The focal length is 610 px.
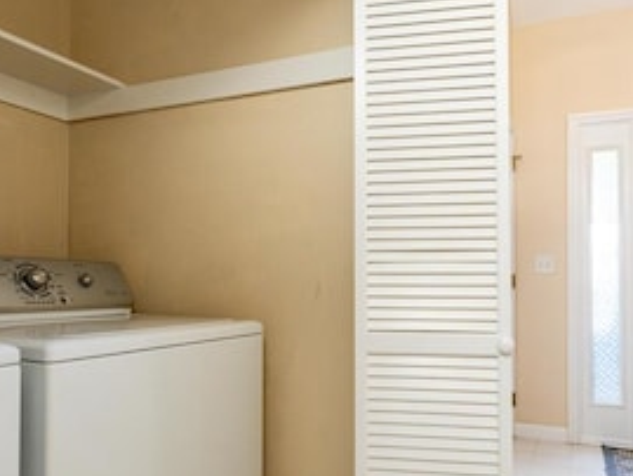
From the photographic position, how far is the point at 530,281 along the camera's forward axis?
14.1ft

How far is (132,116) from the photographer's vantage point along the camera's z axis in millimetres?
2121

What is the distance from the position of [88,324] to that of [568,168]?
11.9 feet

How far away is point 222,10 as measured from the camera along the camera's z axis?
2.04m

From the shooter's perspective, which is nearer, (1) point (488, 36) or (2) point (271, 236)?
(1) point (488, 36)

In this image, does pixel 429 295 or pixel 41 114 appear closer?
pixel 429 295

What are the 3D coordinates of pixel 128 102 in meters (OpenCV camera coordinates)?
(-0.65, -0.45, 2.11)

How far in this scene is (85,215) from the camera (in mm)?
2159

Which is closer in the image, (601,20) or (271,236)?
(271,236)

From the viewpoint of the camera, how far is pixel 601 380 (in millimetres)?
4120

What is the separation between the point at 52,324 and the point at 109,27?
1208 mm

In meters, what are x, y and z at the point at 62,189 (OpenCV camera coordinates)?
(-0.93, -0.17, 2.18)

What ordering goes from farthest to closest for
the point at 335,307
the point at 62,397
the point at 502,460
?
the point at 335,307 > the point at 502,460 > the point at 62,397

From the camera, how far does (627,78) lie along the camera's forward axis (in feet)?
13.9

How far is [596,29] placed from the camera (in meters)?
4.34

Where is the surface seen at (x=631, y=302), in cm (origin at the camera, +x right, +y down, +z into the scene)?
(201, 45, 411)

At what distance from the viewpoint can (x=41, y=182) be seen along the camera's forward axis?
2089mm

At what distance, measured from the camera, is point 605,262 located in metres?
4.20

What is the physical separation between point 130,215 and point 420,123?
41.1 inches

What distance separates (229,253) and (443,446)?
2.87 feet

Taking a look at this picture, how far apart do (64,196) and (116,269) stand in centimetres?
44

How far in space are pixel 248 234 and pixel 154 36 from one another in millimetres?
785

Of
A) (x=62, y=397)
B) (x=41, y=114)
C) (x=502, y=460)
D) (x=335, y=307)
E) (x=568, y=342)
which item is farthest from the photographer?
(x=568, y=342)
